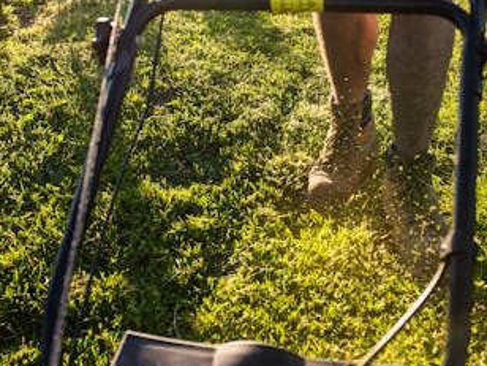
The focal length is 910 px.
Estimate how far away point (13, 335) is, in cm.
142.6
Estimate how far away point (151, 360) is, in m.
1.020
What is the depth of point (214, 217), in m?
1.683
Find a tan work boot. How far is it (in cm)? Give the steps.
Pixel: (413, 208)
Edge pixels: (392, 144), (426, 271)
Size in pixels = √((426 - 392)² + (271 - 144)²) = 131 px
Real size ≈ 22.4 cm
Distance = focal length · real size / size in pixels = 910 · 22.4 / 131 = 155.6 cm
